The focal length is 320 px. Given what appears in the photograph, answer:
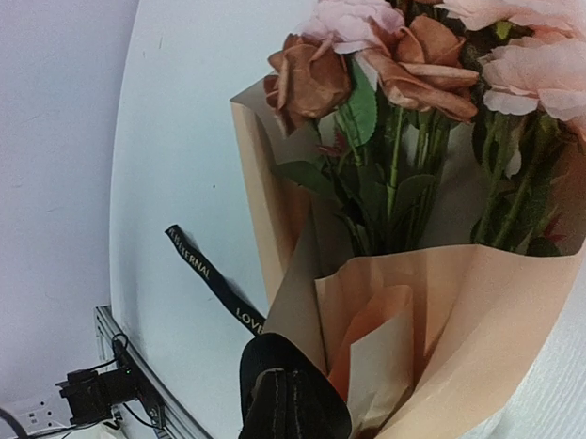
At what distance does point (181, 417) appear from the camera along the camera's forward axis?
1.303 ft

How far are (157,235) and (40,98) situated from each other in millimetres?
337

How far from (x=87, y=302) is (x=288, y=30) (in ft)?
2.08

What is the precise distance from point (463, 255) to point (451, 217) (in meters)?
0.06

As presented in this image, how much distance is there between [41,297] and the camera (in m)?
0.49

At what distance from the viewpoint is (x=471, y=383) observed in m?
0.09

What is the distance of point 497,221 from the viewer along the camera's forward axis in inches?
5.28

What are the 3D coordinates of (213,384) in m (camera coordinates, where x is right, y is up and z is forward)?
(-0.092, -0.195, 0.342)

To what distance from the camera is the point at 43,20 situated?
36.3 cm

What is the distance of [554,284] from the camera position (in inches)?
2.68

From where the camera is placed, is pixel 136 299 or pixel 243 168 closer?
pixel 243 168

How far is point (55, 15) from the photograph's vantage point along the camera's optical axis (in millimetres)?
376

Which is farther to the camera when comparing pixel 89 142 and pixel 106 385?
pixel 89 142

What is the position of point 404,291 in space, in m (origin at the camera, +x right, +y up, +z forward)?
(0.051, -0.033, 0.139)

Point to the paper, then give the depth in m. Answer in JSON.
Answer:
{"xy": [460, 305], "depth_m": 0.095}

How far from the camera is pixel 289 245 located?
0.17 m

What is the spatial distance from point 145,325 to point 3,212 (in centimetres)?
32.7

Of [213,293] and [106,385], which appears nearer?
[213,293]
